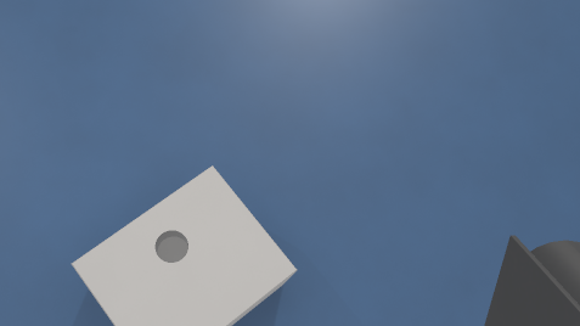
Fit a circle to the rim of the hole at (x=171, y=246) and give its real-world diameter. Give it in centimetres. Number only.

1.5

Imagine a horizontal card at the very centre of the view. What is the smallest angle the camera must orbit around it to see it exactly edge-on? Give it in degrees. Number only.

66

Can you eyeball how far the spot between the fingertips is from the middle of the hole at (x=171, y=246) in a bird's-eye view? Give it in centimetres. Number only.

4.3

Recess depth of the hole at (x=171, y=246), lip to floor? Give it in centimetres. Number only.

1.2

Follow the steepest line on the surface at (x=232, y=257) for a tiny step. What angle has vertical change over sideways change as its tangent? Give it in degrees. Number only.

0

